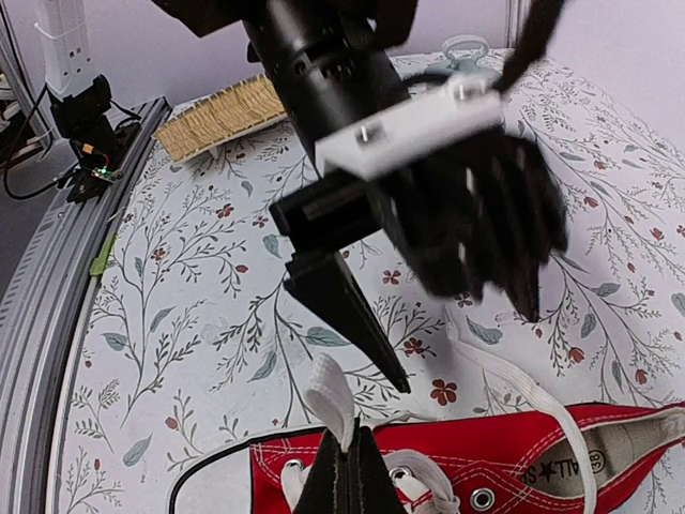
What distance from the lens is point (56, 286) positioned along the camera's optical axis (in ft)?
0.997

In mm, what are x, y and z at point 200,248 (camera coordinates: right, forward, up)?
(-128, 309, 5)

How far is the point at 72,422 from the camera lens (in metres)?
0.204

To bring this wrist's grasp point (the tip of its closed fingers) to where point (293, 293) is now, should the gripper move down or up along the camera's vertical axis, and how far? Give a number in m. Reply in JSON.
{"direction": "up", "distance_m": 0.036}

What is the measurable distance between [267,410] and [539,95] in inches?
20.19

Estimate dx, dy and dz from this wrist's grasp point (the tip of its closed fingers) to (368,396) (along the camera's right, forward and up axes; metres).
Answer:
(0.013, 0.112, -0.032)

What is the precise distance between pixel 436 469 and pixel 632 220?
0.970 ft

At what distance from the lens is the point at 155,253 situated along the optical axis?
314 millimetres

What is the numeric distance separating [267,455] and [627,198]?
375 mm

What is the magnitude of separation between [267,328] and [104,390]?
0.460 feet

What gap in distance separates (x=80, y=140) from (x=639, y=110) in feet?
2.654

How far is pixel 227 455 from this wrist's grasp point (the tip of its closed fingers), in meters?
0.095

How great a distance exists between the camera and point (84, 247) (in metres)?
0.340

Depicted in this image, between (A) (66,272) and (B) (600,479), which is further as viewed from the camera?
(A) (66,272)

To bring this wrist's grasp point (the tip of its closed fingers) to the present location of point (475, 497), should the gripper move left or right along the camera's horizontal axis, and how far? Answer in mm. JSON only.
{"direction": "right", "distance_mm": 50}

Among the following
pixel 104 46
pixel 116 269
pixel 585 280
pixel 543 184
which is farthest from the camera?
pixel 104 46

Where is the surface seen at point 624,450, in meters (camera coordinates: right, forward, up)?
(0.148, 0.133, -0.103)

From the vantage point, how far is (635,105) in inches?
15.34

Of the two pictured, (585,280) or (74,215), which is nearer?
(585,280)

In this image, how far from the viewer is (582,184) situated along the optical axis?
30.4cm

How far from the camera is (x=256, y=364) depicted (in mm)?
228

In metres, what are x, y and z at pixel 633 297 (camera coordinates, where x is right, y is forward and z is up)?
(0.220, 0.216, -0.033)

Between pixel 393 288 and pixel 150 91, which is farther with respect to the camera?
pixel 150 91

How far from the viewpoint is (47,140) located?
590mm

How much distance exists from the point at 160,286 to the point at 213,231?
7.1 centimetres

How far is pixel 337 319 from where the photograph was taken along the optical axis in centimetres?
15.0

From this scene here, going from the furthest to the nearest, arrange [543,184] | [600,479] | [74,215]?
1. [74,215]
2. [600,479]
3. [543,184]
